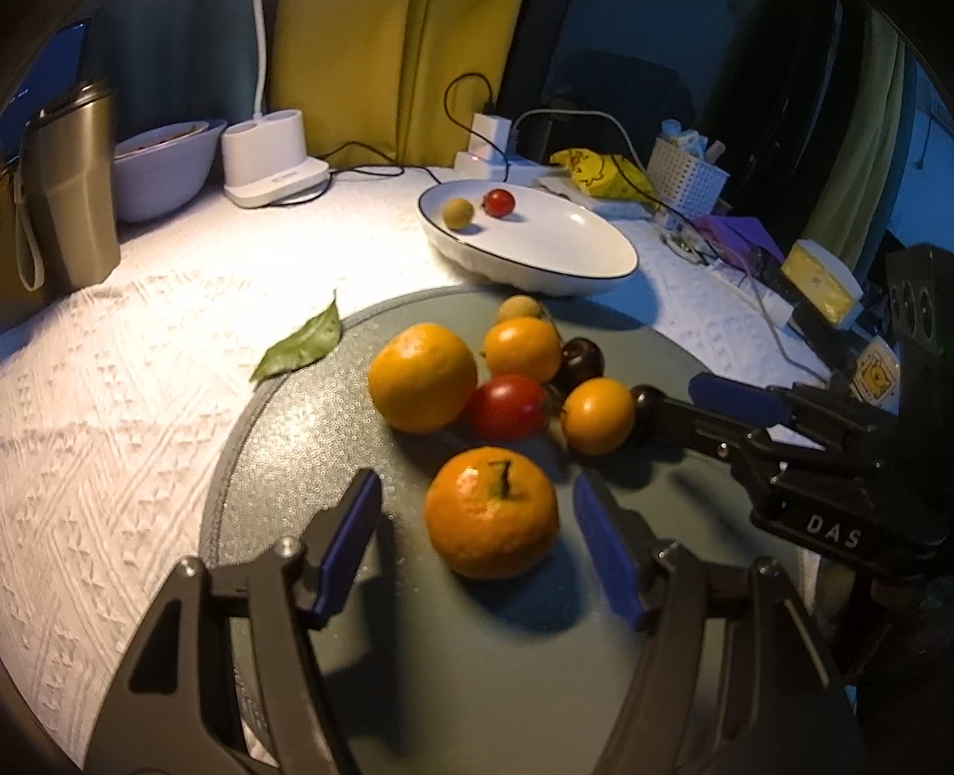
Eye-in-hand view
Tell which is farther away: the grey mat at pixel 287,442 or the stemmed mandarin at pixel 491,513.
grey mat
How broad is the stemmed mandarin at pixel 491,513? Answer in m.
0.042
